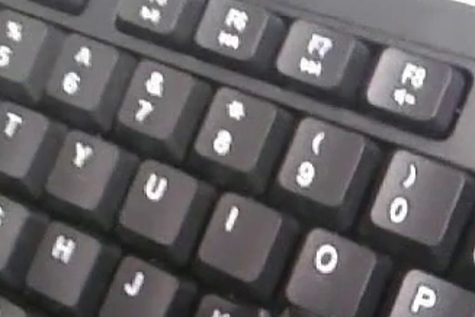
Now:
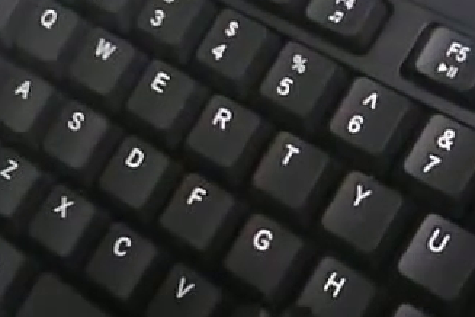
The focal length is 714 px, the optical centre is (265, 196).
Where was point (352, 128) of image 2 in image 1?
[70, 90]
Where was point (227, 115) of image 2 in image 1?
out of view
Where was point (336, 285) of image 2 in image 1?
[63, 249]
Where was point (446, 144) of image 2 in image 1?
[156, 91]
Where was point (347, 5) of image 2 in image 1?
out of view
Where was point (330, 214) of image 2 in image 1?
[54, 179]
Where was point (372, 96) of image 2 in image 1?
[86, 55]
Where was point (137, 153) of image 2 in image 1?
out of view
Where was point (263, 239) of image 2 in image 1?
out of view
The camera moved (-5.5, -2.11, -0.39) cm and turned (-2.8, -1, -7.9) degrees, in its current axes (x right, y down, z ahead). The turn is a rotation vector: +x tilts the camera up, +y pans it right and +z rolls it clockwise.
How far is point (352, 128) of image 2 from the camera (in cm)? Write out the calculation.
In image 1: (70, 90)
Lens distortion: small
With the camera's turn undone = (70, 90) rotated by (2.8, 1, 7.9) degrees = (100, 30)
Disparity in x = 100 - 352 = -252 px
Pixels from centre = 100 - 265 = -165 px
Depth = (focal length * move right - pixels from centre * move ahead) / disparity = (714 * (-5.5) - (-165) * (-0.39)) / (-252) = (-3927 - 64.35) / (-252) = -3991.35 / (-252) = 15.8 cm
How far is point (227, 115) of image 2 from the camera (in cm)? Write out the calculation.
In image 1: out of view, so can't triangulate
Depth ~ 16.8 cm
